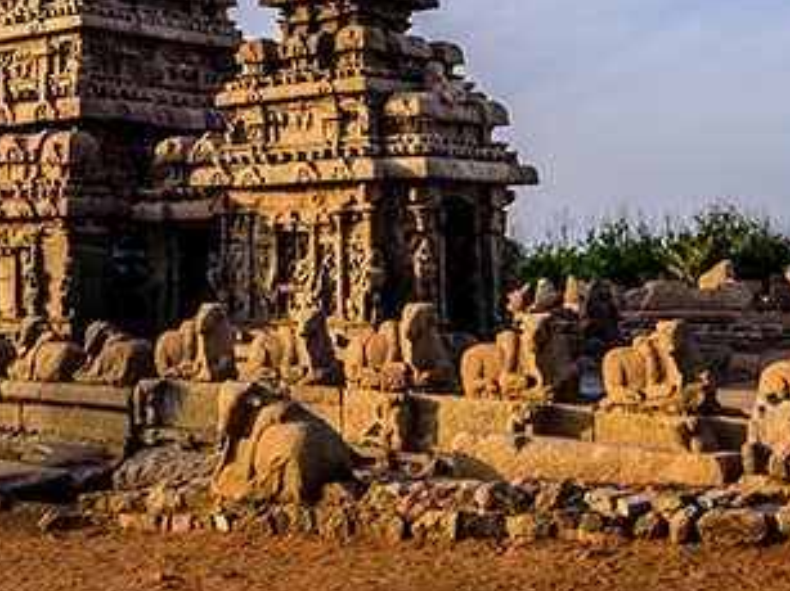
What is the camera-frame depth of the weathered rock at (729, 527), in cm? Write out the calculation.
Edge pixels: (696, 528), (773, 526)
Physical size across the line of sight ≈ 38.5 cm
Size in the image = √((773 − 696)² + (528 − 526)²) = 77 px
Focal length ≈ 1350 px
Distance from the camera = focal length × physical size / size in the image = 1350 × 38.5 / 77 = 675.0 cm
